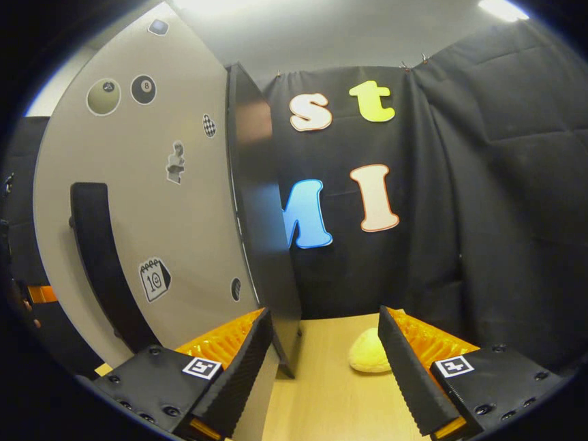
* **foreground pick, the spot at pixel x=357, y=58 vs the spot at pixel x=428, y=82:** spot at pixel x=428, y=82
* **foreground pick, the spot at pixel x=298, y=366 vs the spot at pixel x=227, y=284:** spot at pixel x=227, y=284
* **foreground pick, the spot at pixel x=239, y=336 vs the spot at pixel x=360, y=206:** spot at pixel x=239, y=336
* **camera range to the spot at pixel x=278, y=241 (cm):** 59.5
